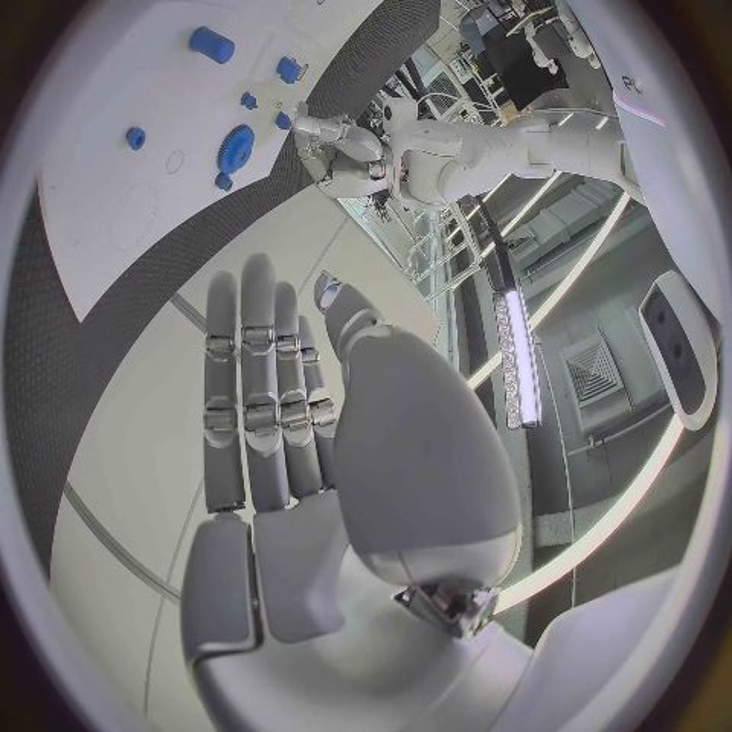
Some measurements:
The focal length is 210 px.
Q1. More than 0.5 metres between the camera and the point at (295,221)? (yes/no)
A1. Yes.

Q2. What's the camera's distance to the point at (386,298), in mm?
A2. 1442 millimetres.

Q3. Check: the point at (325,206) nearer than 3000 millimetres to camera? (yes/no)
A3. Yes.

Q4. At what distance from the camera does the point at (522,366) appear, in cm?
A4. 52.0 centimetres.

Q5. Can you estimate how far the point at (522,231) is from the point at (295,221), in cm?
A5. 390.6 centimetres.

